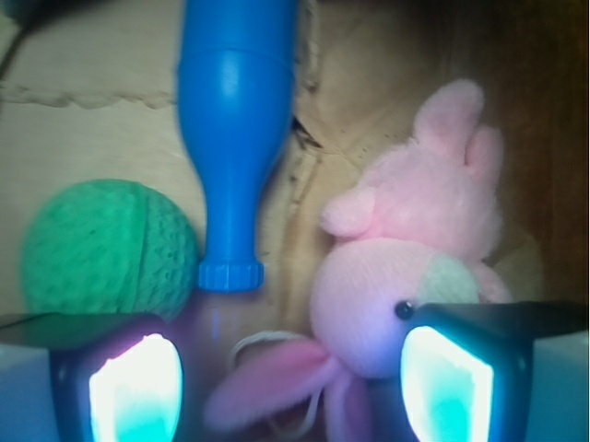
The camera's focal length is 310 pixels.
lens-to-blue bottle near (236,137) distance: 8.6 centimeters
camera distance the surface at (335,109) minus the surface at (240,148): 2.8 centimeters
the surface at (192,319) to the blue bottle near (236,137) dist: 5.8 centimeters
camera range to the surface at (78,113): 10.2 centimeters
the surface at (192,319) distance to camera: 9.7 centimeters
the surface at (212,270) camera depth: 8.4 centimeters
